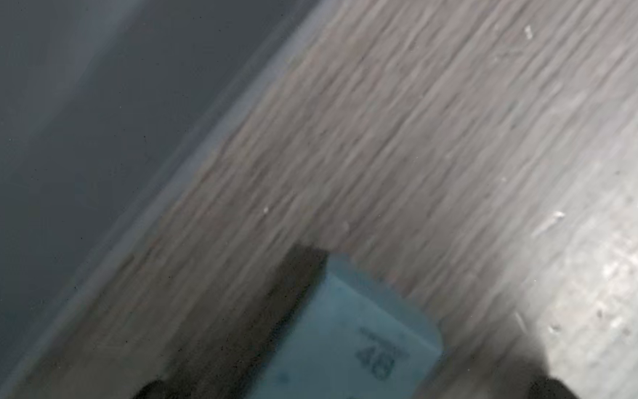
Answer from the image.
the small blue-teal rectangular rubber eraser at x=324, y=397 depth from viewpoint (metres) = 0.09
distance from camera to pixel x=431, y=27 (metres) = 0.08
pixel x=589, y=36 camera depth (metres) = 0.08
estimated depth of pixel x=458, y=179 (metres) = 0.09
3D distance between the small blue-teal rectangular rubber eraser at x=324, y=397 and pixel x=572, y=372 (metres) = 0.05
